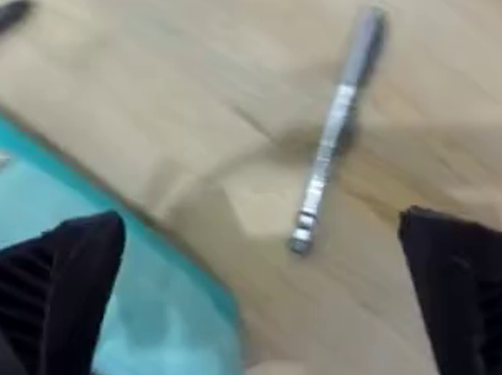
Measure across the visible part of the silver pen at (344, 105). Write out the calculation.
True size ≈ 14.3 cm
Opposite edges: (299, 251), (376, 7)
Size in the image = √((376 - 299)² + (251 - 7)²) = 256 px
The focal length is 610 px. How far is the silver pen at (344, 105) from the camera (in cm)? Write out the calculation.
Depth = focal length × true size / size in the image = 610 × 14.3 / 256 = 34.1 cm
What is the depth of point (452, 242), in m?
0.144
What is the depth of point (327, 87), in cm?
34.8
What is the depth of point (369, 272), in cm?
35.1
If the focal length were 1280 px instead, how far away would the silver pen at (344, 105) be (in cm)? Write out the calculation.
Depth = focal length × true size / size in the image = 1280 × 14.3 / 256 = 71.5 cm
